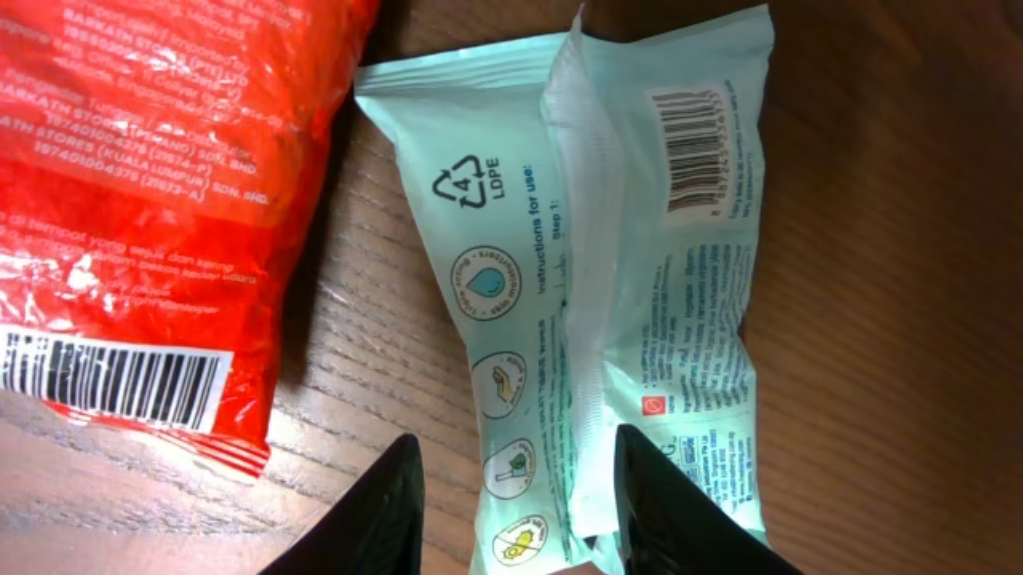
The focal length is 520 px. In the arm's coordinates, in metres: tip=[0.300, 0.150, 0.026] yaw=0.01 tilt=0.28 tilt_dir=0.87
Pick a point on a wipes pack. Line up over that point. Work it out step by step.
Wipes pack: pixel (577, 142)
Spot straight below the gripper: (482, 402)
Offset right in the image ≈ 0.021 m
Offset up in the image ≈ 0.060 m
Image right, in the arm's axes = (cos(yaw), sin(yaw)) = (cos(0.01), sin(0.01)) = (1.000, 0.010)
Image up, in the arm's axes = (-sin(yaw), cos(yaw)) = (-0.010, 1.000)
Move = offset right × image right + offset up × image up = 0.021 × (1.000, 0.010) + 0.060 × (-0.010, 1.000) = (0.020, 0.060) m
New position = tip + move = (0.300, 0.150) + (0.020, 0.060) = (0.320, 0.210) m
Length of the move = √(0.020² + 0.060²) = 0.063 m
Lined up before the move (within 0.02 m)? 0.063 ≥ 0.02, so no
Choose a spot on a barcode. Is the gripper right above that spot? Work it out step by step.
Barcode: pixel (154, 384)
Spot straight below the gripper: (482, 402)
Offset right in the image ≈ -0.060 m
Offset up in the image ≈ 0.018 m
Image right, in the arm's axes = (cos(yaw), sin(yaw)) = (cos(0.01), sin(0.01)) = (1.000, 0.010)
Image up, in the arm's axes = (-sin(yaw), cos(yaw)) = (-0.010, 1.000)
Move = offset right × image right + offset up × image up = -0.060 × (1.000, 0.010) + 0.018 × (-0.010, 1.000) = (-0.060, 0.017) m
New position = tip + move = (0.300, 0.150) + (-0.060, 0.017) = (0.240, 0.167) m
Length of the move = √((-0.060)² + 0.017²) = 0.062 m
Lined up (within 0.02 m)? 0.062 ≥ 0.02, so no
